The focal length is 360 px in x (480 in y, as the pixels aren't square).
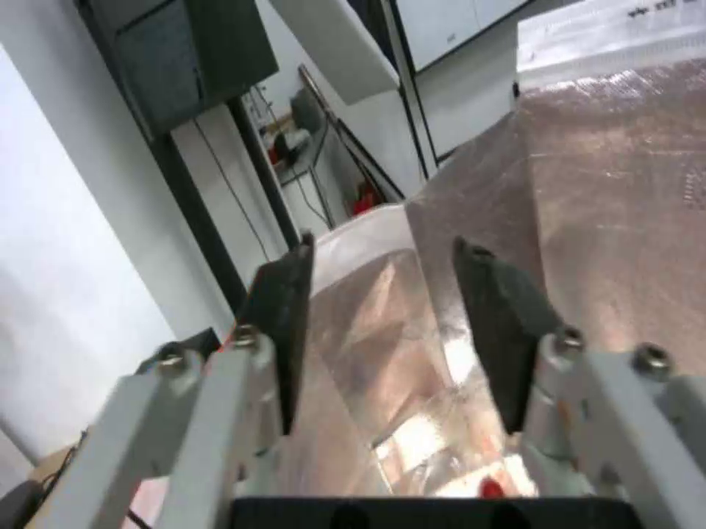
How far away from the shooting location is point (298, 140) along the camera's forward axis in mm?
2137

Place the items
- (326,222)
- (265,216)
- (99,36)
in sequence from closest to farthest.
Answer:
(99,36)
(265,216)
(326,222)

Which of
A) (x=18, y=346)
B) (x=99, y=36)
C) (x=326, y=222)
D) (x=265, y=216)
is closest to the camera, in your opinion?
(x=99, y=36)

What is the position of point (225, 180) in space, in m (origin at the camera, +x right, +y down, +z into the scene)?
(-0.424, -0.214, 1.185)

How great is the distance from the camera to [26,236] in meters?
0.74

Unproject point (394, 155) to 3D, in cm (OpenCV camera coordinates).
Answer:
(32.9, -67.2, 289.7)

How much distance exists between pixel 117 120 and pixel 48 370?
1.573 feet

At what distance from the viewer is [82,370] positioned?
850 mm

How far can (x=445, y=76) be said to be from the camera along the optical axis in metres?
2.71

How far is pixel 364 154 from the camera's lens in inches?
108.82

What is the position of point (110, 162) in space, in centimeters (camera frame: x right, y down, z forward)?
(-52.4, -16.9, 76.9)

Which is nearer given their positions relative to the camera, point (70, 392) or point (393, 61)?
point (70, 392)

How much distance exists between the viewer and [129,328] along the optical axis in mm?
806

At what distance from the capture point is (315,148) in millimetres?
2159

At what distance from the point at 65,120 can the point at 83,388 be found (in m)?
0.48

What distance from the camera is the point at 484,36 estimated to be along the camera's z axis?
2609mm

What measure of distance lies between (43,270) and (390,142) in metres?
2.42

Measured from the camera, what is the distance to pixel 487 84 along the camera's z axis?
272.6 centimetres

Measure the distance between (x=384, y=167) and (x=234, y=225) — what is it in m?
1.95

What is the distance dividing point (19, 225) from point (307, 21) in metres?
1.13

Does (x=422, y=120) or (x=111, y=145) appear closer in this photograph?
(x=111, y=145)

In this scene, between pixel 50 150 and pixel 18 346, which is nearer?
pixel 50 150

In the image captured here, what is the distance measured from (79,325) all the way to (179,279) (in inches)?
8.65
